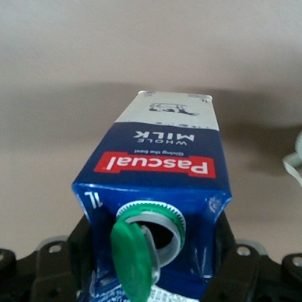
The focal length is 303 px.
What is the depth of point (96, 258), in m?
0.134
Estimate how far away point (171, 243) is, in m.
0.126
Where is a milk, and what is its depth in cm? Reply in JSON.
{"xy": [156, 169], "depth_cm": 13.8}
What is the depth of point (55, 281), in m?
0.089
